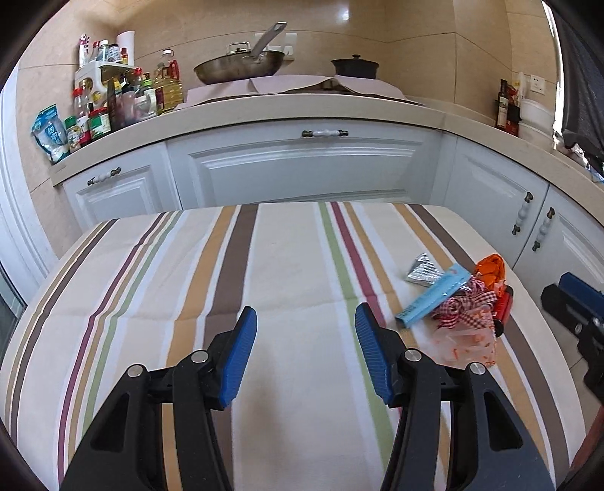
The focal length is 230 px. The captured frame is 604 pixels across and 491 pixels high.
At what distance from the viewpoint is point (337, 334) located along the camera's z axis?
181 mm

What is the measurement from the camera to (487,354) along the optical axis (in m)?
0.133

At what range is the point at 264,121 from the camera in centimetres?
47.0

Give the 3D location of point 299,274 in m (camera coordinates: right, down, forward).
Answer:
(-0.006, 0.021, 0.240)

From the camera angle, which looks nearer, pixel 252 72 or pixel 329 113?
pixel 329 113

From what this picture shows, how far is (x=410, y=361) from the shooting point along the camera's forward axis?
7.1 centimetres

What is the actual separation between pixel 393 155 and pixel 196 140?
539 millimetres

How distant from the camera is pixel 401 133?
1.846 feet

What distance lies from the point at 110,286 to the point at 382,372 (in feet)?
1.023

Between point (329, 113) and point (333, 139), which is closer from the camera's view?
point (329, 113)

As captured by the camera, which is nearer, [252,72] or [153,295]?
[153,295]

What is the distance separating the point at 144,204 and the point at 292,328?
54.8 centimetres

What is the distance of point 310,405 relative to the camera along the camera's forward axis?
134 millimetres

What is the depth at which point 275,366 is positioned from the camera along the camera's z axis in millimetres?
159

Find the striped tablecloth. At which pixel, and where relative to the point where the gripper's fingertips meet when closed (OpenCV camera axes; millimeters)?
[264,264], offset (-44, -23, 121)

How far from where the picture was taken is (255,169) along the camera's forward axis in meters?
0.541

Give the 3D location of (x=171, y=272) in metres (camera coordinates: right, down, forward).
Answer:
(-0.158, 0.022, 0.240)

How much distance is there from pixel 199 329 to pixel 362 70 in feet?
2.977
